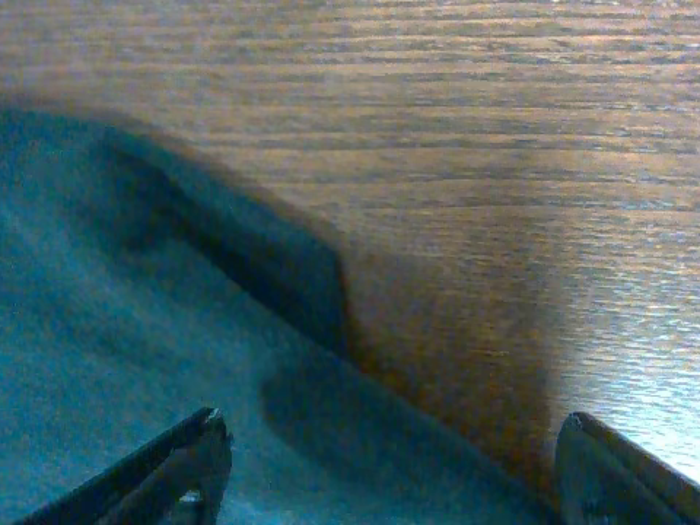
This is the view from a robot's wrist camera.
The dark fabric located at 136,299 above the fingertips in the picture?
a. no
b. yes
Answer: b.
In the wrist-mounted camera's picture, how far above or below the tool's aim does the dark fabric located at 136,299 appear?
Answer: 0.5 in up
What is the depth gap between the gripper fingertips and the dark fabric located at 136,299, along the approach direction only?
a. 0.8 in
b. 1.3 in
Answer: b.
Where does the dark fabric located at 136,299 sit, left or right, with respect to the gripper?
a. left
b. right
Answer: a.
